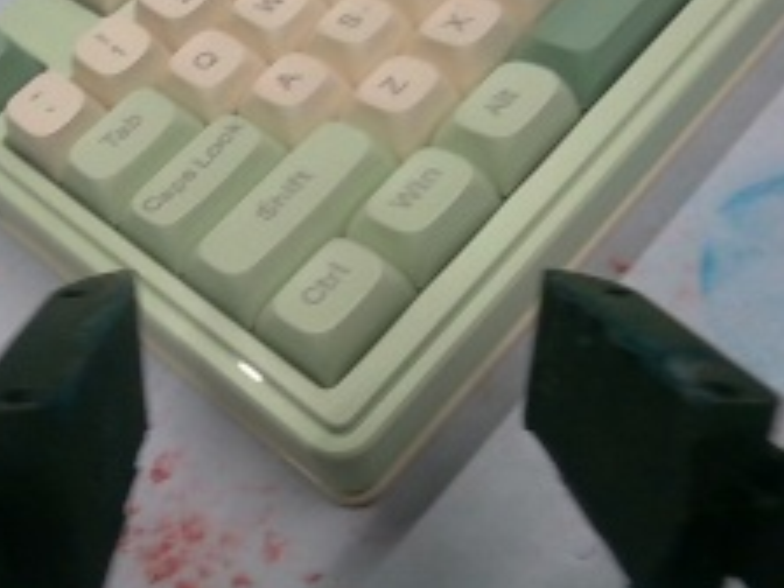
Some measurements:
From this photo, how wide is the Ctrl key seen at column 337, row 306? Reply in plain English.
I'd say 0.022 m.

